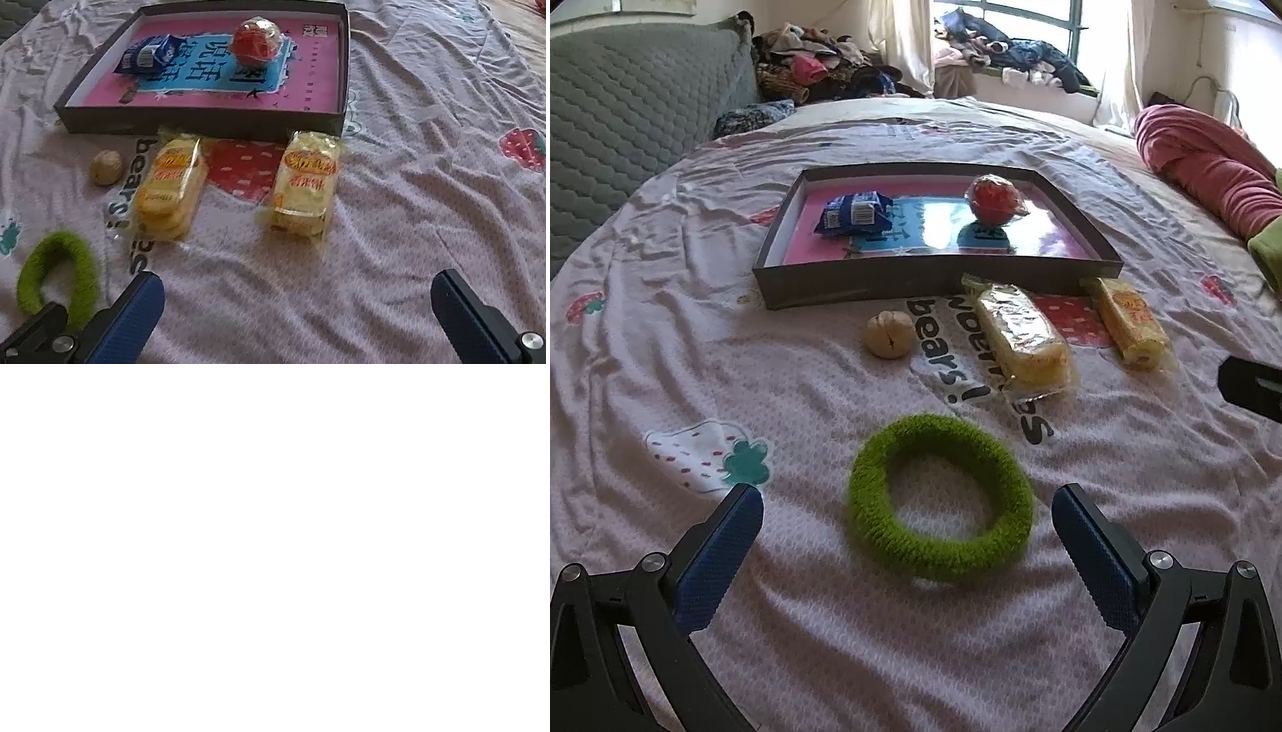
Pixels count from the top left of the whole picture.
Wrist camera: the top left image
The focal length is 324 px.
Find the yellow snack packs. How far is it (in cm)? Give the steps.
Location: (306, 191)
Edge pixels: (276, 176), (334, 192)
Size in the image = √((334 − 276)² + (192 − 176)²) = 60 px
Real size ≈ 4.1 cm
Distance from the camera = focal length × real size / size in the image = 324 × 4.1 / 60 = 22.1 cm
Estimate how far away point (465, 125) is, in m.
0.287
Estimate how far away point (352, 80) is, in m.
0.328
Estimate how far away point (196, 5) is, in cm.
39.7
